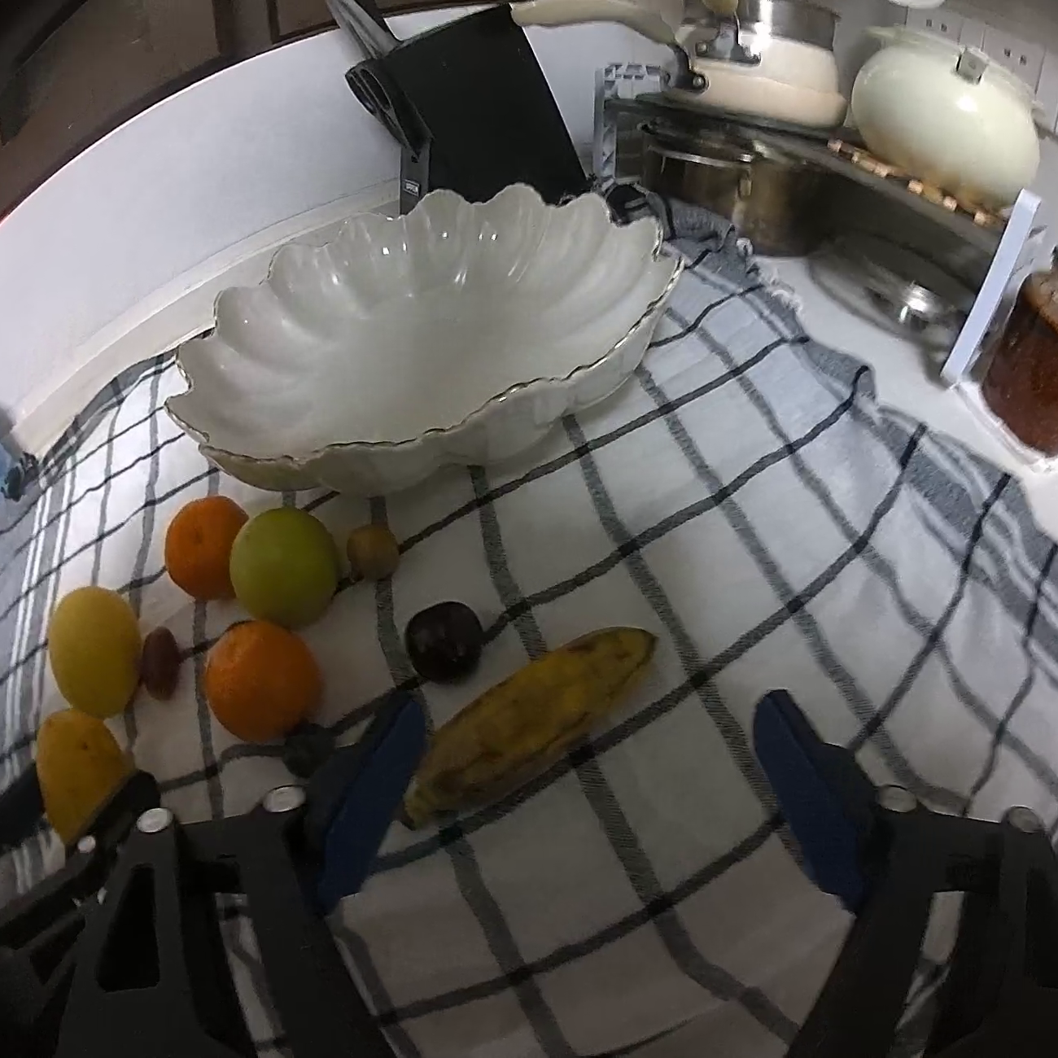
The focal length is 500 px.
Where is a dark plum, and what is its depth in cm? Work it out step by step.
Pixel: (442, 651)
Endpoints: (429, 607), (462, 679)
Size in pixels = √((462 - 429)² + (679 - 607)²) = 79 px
Real size ≈ 2.8 cm
Depth = focal length · real size / size in pixels = 500 · 2.8 / 79 = 17.7 cm
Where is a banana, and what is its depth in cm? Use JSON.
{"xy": [534, 729], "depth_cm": 14.7}
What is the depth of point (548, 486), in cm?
22.8
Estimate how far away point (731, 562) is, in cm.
20.7
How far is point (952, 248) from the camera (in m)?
0.326
